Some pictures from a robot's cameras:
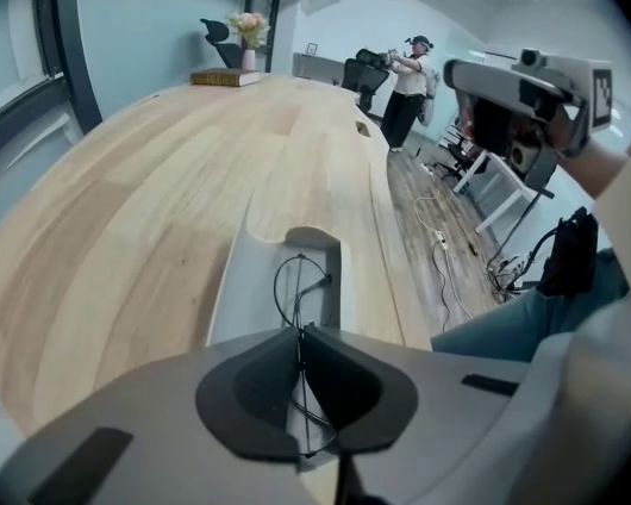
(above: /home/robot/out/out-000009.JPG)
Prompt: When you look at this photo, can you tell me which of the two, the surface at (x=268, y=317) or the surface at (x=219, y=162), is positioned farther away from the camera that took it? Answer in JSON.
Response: {"value": "surface at (x=219, y=162)"}

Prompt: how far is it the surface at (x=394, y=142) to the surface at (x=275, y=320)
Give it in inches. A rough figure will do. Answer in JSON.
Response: {"value_in": 111}

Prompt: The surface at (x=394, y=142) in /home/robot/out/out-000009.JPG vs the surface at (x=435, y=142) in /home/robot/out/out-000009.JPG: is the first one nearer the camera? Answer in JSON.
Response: {"value": true}

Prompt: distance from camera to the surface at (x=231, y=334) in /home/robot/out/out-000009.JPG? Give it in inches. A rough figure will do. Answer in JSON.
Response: {"value_in": 5}

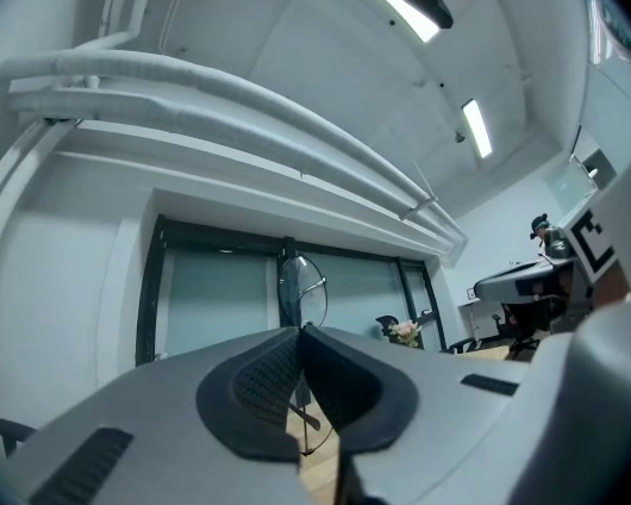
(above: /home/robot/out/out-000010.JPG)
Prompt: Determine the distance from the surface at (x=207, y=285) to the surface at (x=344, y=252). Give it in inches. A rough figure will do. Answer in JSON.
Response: {"value_in": 49}

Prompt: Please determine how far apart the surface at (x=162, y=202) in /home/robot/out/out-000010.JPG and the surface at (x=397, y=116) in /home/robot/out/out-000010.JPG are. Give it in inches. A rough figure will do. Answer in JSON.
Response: {"value_in": 103}

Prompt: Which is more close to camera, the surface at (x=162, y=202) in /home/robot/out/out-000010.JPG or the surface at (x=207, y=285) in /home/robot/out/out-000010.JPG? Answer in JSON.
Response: {"value": "surface at (x=162, y=202) in /home/robot/out/out-000010.JPG"}

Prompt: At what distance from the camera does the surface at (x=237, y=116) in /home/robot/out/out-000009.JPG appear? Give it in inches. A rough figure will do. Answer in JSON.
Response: {"value_in": 12}

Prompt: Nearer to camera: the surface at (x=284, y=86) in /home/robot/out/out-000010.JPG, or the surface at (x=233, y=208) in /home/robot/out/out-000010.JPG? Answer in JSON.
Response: {"value": "surface at (x=233, y=208) in /home/robot/out/out-000010.JPG"}

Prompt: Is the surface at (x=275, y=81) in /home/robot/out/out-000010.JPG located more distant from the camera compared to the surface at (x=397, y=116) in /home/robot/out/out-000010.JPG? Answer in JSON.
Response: {"value": false}

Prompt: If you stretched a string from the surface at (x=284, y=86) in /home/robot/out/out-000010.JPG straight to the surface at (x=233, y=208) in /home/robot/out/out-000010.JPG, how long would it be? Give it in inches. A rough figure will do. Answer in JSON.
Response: {"value_in": 58}

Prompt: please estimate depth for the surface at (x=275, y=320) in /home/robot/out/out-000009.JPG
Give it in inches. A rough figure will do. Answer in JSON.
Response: {"value_in": 5}

